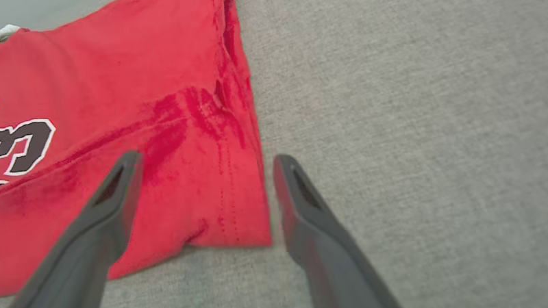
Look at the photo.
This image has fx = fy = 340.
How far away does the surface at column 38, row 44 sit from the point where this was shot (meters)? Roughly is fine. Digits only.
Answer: 0.25
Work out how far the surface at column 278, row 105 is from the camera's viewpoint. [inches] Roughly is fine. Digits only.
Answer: 7
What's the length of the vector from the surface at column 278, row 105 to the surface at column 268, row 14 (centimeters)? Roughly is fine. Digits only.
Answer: 8
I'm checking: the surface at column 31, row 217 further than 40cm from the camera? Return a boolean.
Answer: False
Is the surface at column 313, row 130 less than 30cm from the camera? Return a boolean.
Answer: True
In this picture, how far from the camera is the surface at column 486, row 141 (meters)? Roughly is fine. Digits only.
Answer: 0.15
